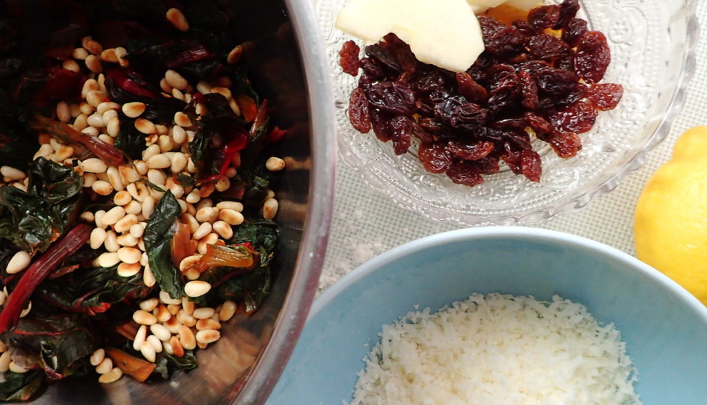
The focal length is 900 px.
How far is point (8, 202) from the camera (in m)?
0.271
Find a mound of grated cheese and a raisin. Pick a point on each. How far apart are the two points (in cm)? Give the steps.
Mound of grated cheese: at (498, 355), depth: about 28.7 cm
Raisin: at (460, 112), depth: about 27.4 cm
Gap in the image plane: about 7.7 cm
Depth gap = 28.7 - 27.4 = 1.3 cm
Straight-line distance = sqrt(gap in the image plane^2 + depth gap^2) = sqrt(7.7^2 + 1.3^2) = 7.8 cm
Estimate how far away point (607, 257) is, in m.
0.276
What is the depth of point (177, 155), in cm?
27.2
